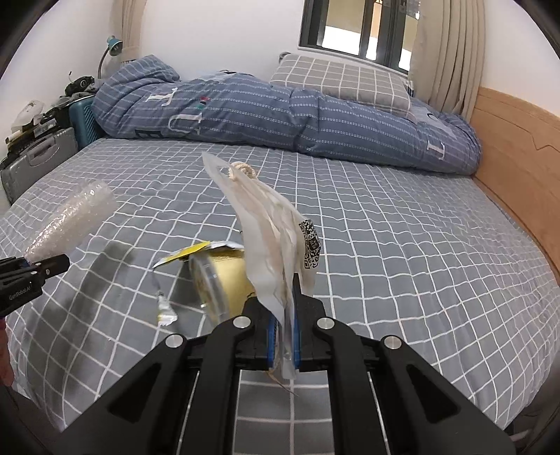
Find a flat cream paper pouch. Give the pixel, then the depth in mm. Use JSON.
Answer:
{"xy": [269, 241], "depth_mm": 91}

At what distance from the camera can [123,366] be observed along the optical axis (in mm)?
141

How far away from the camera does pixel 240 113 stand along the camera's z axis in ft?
2.04

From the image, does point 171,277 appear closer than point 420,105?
Yes

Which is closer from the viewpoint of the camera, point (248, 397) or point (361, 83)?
point (248, 397)

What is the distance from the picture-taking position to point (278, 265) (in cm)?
9.2

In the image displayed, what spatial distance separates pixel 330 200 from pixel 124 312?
1.432 feet

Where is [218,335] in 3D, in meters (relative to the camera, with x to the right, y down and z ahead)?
(-0.023, 0.038, 0.067)

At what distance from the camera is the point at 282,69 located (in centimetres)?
77.6

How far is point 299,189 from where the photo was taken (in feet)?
1.63

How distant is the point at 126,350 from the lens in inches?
6.19

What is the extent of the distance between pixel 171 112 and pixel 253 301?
823mm

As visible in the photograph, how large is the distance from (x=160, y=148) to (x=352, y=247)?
71.2 centimetres

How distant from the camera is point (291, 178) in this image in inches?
21.68

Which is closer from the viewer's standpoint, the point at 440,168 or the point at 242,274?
the point at 242,274

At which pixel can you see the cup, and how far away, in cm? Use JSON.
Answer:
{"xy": [224, 280], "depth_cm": 16.8}

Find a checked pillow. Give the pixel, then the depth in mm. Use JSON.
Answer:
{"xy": [343, 83], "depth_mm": 719}

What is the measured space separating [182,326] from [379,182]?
0.62 meters

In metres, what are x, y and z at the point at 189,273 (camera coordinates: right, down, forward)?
(-0.125, 0.059, 0.257)

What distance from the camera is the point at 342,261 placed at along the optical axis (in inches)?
12.13

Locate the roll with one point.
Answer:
[66, 218]
